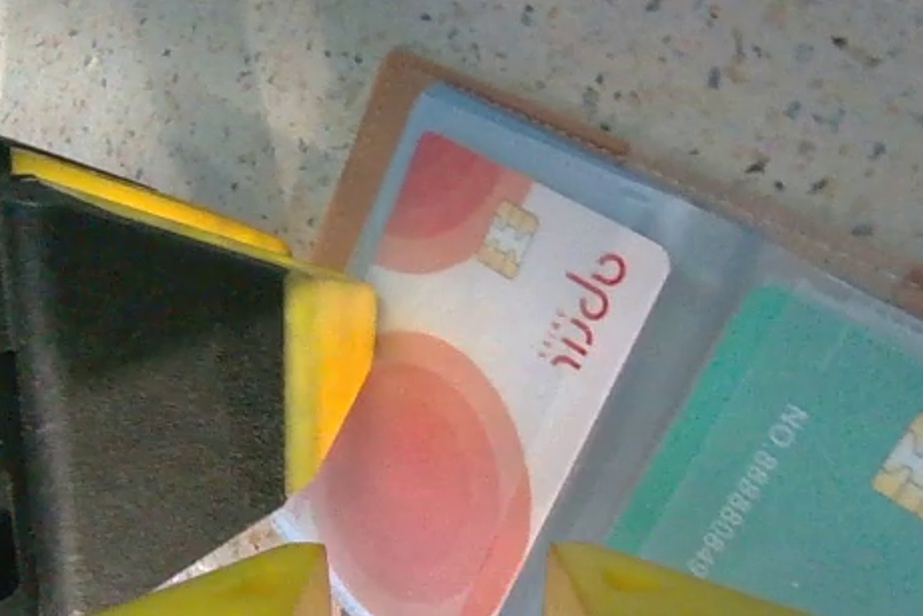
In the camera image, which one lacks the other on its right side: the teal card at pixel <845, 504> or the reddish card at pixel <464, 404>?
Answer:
The teal card
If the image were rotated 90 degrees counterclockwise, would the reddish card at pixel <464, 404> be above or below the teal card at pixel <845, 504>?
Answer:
Below
